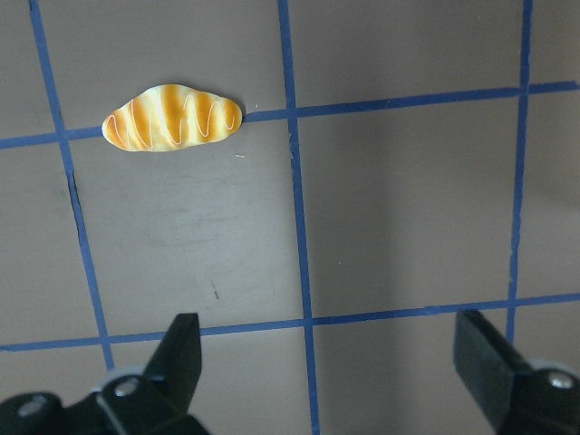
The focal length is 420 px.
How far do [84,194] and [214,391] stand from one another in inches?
10.97

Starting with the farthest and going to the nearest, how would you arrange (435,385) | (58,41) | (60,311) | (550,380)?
(435,385), (60,311), (58,41), (550,380)

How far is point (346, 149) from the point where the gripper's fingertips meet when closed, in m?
0.311

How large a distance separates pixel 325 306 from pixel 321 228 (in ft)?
0.314

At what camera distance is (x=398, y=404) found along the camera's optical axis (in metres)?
0.533

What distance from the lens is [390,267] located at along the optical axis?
1.589 ft

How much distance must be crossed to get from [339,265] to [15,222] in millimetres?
359

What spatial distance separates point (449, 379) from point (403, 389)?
5.7 cm

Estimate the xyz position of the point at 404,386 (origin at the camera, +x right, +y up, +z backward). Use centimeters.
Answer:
(13.3, -21.2, -52.6)

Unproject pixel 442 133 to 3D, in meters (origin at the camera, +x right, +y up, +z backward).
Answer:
(0.152, 0.087, -0.445)

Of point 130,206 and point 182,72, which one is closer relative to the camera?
point 182,72

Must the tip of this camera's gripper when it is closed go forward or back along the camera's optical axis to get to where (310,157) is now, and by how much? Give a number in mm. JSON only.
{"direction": "forward", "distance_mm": 290}

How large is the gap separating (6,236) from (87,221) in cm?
9.2

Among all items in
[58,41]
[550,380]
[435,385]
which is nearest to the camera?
[550,380]

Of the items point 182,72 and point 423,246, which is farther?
point 423,246

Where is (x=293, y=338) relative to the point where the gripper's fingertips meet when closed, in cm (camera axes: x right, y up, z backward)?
(-1.7, -10.7, -34.6)

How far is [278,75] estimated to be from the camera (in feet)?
1.401

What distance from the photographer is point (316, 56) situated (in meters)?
0.423

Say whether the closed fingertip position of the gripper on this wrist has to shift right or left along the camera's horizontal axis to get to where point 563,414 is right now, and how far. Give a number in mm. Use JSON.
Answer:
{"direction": "right", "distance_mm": 44}

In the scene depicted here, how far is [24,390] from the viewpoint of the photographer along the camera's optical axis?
1.695 feet

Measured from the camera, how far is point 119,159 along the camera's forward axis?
1.463 feet

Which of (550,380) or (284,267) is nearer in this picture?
(550,380)

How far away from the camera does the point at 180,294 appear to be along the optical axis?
488 millimetres

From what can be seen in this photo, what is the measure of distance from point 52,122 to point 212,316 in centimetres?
27.0

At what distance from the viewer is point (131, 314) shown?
49.3 centimetres

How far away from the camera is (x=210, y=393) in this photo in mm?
523

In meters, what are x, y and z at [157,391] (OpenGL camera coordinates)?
(-0.032, -0.041, -0.098)
